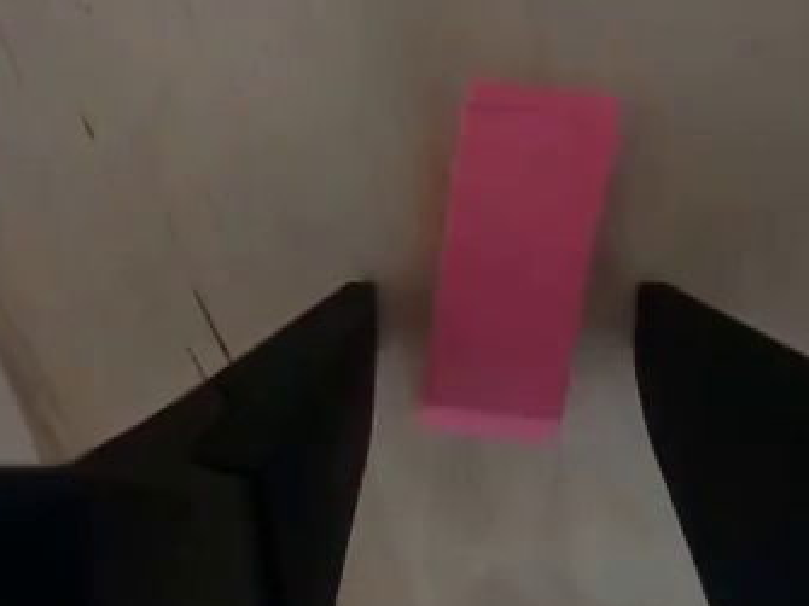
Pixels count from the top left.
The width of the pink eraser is 2.0cm.
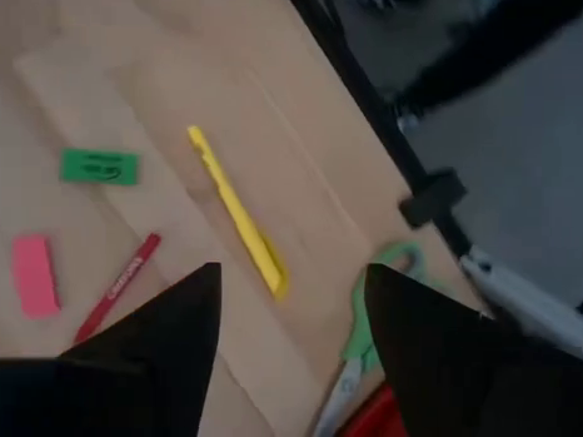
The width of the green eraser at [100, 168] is 2.1cm.
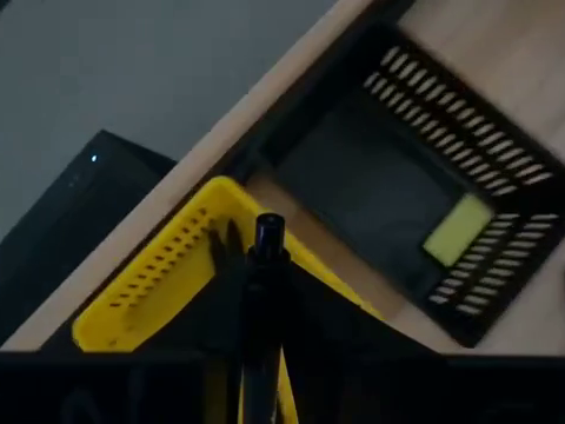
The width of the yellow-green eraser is 2.2cm.
